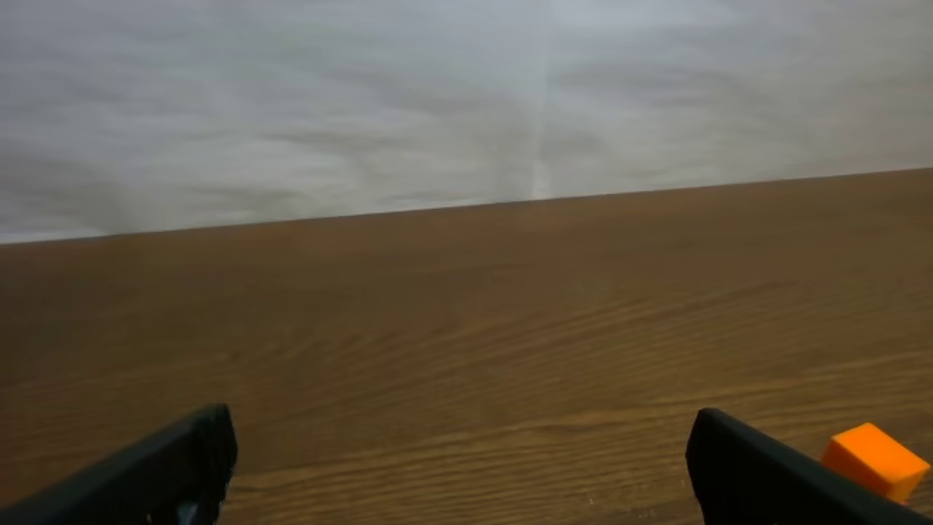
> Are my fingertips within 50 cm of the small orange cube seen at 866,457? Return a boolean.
true
